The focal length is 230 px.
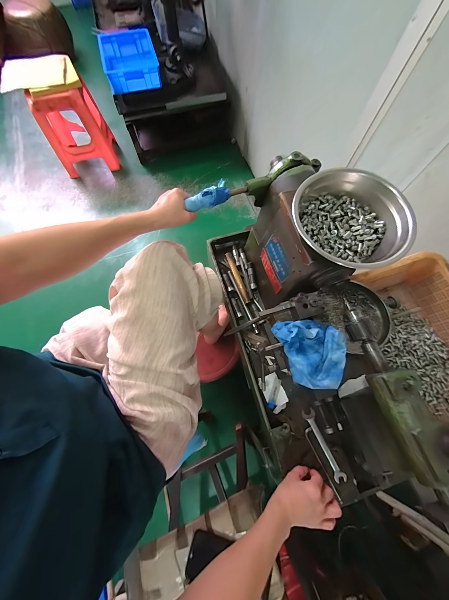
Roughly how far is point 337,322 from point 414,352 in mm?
262

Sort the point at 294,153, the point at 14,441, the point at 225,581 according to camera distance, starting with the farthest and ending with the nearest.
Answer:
the point at 294,153 → the point at 225,581 → the point at 14,441

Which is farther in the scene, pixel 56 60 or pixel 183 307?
pixel 56 60

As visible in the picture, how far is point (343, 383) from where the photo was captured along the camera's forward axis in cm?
44.9

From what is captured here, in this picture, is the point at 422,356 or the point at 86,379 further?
the point at 422,356

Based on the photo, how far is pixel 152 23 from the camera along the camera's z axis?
162.7 cm

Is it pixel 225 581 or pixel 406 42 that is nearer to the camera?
pixel 225 581

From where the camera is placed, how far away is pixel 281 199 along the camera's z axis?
411 mm

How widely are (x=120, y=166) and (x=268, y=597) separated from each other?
228.7 cm

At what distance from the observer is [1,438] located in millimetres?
182

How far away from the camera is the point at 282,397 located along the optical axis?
1.824 ft

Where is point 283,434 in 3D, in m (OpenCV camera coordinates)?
(0.131, 0.297, 0.499)

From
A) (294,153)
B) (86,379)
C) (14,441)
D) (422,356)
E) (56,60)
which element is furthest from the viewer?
(56,60)

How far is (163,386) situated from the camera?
374 mm

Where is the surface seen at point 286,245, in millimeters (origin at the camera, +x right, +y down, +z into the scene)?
(124, -108, 447)

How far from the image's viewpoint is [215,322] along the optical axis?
2.415ft

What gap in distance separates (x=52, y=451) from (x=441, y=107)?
3.181 ft

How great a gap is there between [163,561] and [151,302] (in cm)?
51.3

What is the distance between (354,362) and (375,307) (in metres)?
0.120

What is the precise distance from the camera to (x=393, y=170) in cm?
67.8

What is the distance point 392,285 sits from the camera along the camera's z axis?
0.614m

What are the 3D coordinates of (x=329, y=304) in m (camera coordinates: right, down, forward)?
(0.205, 0.010, 0.441)

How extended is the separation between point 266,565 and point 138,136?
2.242 metres
